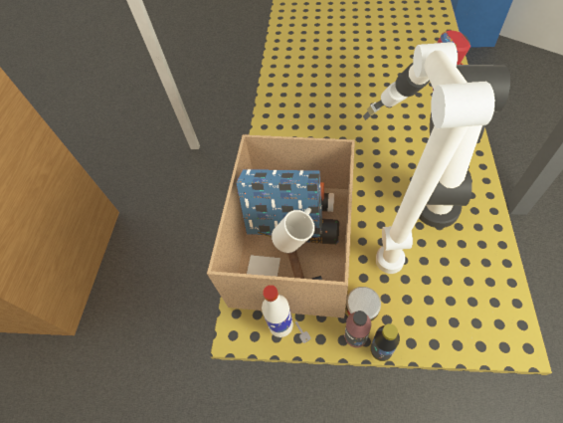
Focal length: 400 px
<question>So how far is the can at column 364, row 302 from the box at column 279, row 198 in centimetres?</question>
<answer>About 33.3 cm, straight-line.</answer>
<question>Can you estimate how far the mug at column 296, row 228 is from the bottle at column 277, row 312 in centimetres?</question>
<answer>It comes to 21.6 cm.</answer>
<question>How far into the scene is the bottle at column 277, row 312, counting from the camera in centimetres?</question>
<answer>It's 86.5 cm away.</answer>
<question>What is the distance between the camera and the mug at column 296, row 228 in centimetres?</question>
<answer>Looks like 98.5 cm.</answer>
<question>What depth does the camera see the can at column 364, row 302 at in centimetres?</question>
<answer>Roughly 98.7 cm.</answer>
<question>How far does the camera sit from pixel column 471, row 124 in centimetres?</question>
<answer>I'd estimate 49.9 cm.</answer>
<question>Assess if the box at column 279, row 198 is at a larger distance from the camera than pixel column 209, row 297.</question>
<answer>no</answer>
